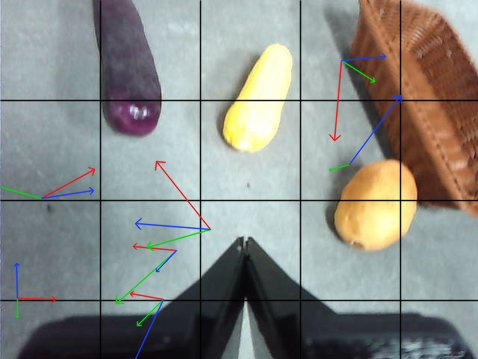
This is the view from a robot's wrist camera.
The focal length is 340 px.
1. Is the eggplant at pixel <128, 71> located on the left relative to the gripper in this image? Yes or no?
yes
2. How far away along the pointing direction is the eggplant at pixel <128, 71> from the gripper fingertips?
about 13 centimetres
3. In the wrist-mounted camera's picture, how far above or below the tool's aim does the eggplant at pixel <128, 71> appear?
6 centimetres up
